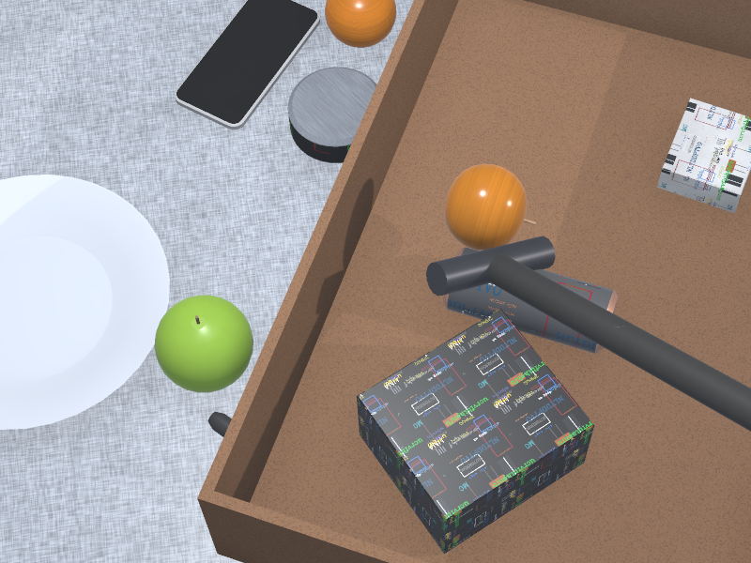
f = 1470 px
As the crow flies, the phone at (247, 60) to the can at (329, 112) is 0.1 meters.
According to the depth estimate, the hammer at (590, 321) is 1.1 meters from the camera.
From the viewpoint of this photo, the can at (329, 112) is 1.3 meters away.
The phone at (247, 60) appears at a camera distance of 1.3 meters.
